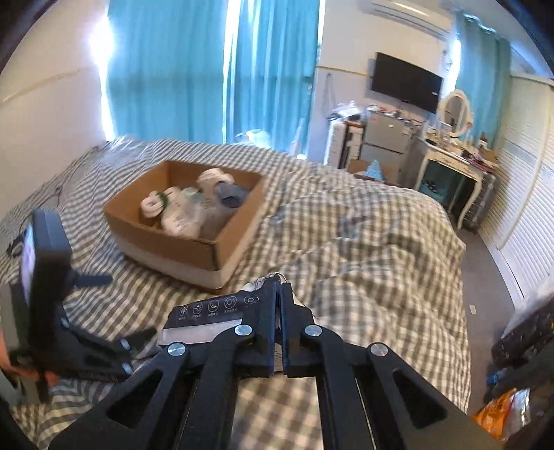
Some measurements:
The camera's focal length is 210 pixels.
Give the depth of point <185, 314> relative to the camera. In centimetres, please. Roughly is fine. 13 cm
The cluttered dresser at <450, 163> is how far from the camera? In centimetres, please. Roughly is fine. 137 cm
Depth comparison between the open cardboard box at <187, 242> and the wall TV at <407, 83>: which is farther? The wall TV
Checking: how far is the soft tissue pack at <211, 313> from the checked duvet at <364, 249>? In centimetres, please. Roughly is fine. 28 cm
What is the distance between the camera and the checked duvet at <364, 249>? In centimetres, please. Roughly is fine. 33 cm
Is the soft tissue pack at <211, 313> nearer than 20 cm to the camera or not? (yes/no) Yes
